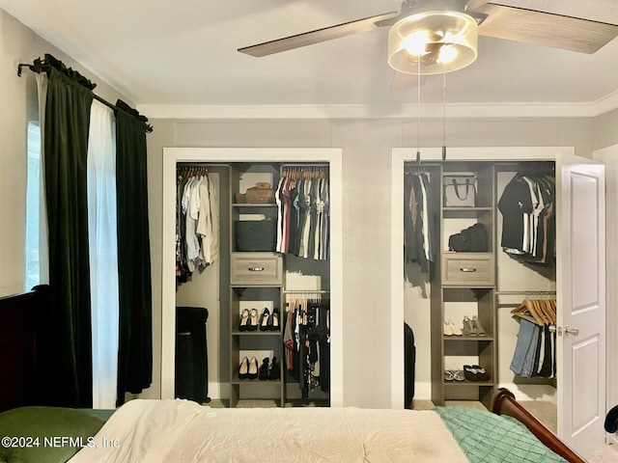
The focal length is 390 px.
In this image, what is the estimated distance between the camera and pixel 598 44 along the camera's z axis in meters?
1.17

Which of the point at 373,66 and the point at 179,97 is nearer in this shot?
the point at 373,66

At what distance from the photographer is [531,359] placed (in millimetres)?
3182

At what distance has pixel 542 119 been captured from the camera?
2.75 m

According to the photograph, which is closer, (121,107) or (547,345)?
(121,107)

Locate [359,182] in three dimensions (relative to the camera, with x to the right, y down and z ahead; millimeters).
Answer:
(361, -347, 2781)

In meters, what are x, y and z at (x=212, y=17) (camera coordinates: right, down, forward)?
(-0.40, -0.90, 1.63)

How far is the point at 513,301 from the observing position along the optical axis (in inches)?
140

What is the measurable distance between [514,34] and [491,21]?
12cm

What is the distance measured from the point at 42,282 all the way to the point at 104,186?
26.9 inches

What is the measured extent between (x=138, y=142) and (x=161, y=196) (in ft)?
1.37

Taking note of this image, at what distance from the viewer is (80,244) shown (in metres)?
1.83

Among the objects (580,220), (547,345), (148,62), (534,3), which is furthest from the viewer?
(547,345)

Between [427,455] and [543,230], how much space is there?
96.0 inches

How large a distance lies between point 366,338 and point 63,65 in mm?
2371

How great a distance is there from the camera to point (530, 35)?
1.17 metres

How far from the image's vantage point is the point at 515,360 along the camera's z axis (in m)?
3.30

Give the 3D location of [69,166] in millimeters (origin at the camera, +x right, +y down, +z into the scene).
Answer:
(-1088, -295, 1770)

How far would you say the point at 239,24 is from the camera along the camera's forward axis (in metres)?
1.69

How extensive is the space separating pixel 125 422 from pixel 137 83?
1.90 metres

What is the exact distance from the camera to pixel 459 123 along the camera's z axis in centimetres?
277

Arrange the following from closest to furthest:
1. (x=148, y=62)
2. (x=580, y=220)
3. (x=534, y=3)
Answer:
(x=534, y=3), (x=148, y=62), (x=580, y=220)
